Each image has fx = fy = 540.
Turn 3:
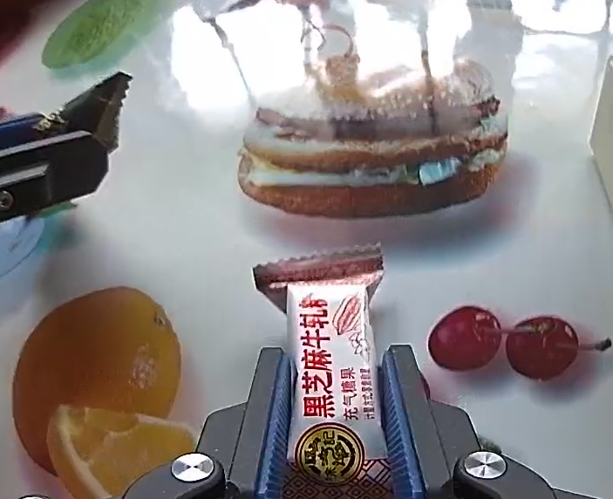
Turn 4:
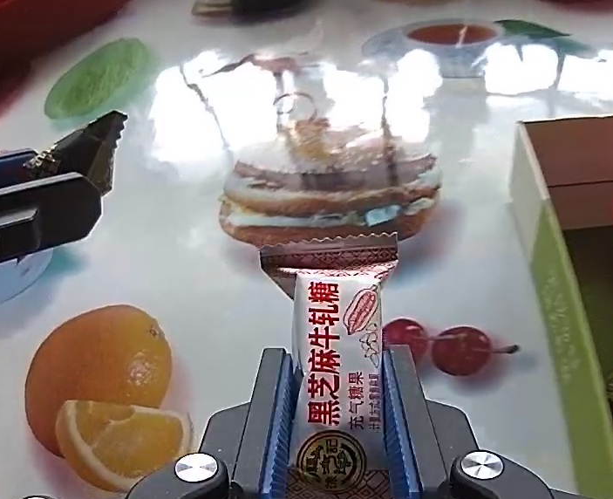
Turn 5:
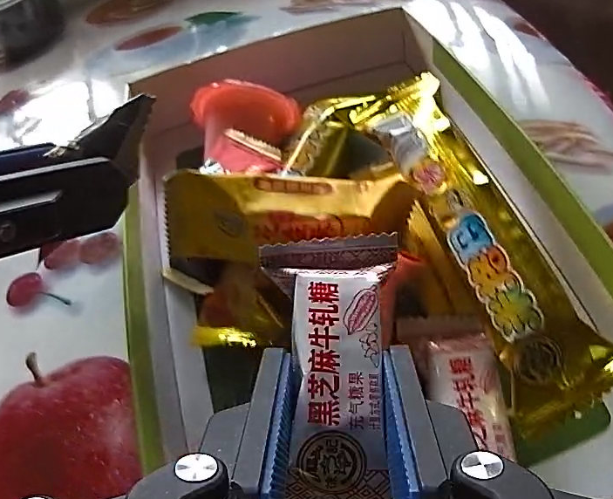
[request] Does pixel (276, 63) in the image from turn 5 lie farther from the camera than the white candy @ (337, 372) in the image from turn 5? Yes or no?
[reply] yes
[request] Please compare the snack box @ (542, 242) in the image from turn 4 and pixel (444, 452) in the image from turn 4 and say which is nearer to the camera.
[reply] pixel (444, 452) in the image from turn 4
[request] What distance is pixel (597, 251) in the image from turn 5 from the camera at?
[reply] 15.1 centimeters
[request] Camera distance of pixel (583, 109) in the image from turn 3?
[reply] 16.8 centimeters
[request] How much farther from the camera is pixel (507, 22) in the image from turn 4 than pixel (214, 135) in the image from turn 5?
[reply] 7.3 centimeters
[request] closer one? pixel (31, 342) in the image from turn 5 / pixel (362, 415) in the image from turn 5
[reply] pixel (362, 415) in the image from turn 5
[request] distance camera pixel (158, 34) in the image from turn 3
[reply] 25.7 centimeters
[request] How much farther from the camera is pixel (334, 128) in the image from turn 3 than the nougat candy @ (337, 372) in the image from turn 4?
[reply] 7.5 centimeters
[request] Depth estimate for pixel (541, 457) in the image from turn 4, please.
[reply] 14.2 centimeters
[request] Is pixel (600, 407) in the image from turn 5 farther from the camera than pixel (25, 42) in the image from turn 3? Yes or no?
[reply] no
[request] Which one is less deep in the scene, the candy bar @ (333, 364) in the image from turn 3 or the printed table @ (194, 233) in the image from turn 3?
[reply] the candy bar
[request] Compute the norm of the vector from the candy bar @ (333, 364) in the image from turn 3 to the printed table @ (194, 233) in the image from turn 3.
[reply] 8.1 centimeters
